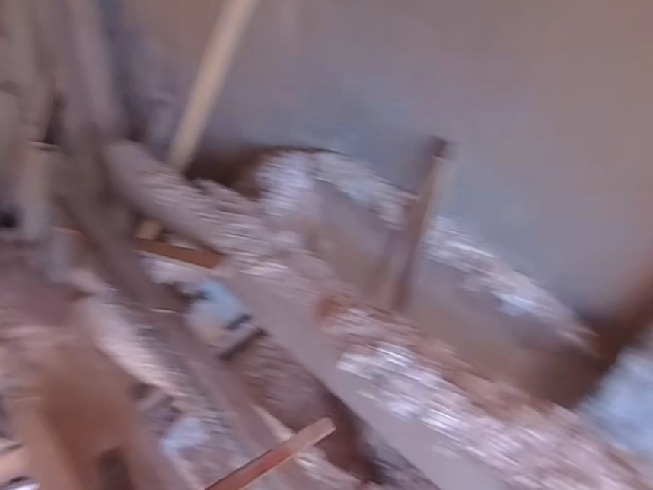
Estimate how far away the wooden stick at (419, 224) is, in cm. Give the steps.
Edges: (441, 137), (392, 307)
Actual size ≈ 31.4 cm
Size in pixels = √((441 − 392)² + (307 − 137)²) = 177 px
Focal length ≈ 450 px
Distance = focal length × actual size ÷ size in pixels = 450 × 31.4 ÷ 177 = 79.8 cm
